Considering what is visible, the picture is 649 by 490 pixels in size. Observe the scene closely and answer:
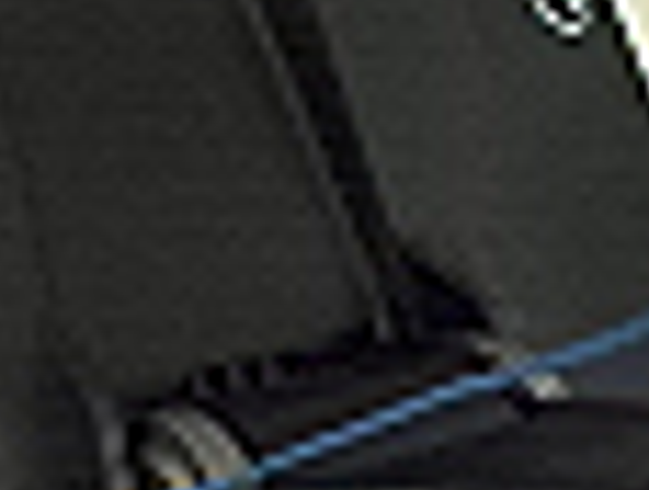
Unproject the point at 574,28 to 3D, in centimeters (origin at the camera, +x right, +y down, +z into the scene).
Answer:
(14.8, -13.3, 65.7)

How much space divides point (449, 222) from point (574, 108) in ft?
0.430

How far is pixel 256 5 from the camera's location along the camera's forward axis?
59.4 centimetres

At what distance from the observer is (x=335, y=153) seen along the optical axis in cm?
56.6

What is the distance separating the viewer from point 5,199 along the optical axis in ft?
1.450

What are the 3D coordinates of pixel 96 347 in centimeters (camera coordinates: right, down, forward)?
(-10.6, 4.8, 47.3)

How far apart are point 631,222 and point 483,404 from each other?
253 millimetres

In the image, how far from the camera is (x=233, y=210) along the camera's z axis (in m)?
0.540

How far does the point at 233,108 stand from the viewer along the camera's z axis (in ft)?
1.851

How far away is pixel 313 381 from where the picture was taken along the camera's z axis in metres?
0.433

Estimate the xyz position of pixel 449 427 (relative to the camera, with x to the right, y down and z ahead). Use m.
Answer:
(0.044, 0.068, 0.413)

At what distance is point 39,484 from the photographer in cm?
41.4

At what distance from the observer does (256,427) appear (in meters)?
0.396

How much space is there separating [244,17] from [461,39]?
125 mm

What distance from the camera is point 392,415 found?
40.9cm

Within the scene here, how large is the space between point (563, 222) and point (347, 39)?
0.525 ft
